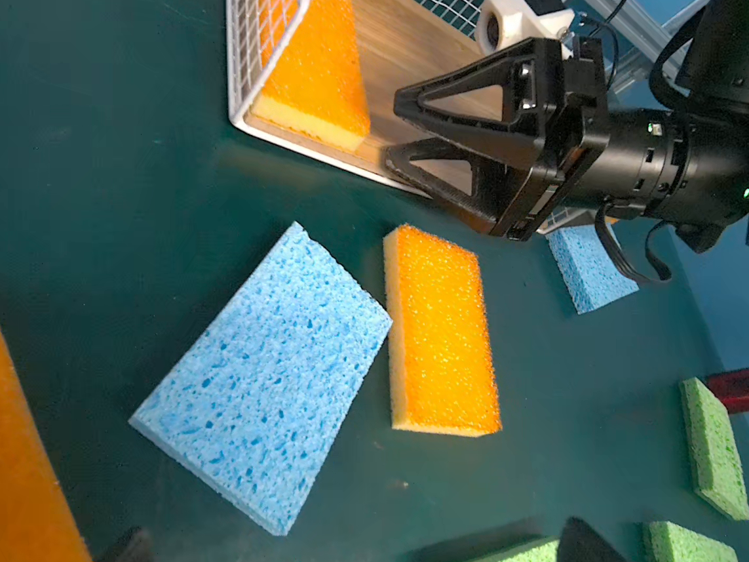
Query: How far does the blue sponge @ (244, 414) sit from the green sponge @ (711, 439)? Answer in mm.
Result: Approximately 505mm.
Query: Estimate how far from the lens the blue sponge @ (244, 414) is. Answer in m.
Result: Close to 0.182m.
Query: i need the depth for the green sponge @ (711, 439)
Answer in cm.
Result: It's roughly 45.4cm from the lens.
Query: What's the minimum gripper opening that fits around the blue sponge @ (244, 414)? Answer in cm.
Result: It's about 7.3cm across.
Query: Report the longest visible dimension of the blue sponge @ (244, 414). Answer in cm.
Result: Around 11.7cm long.
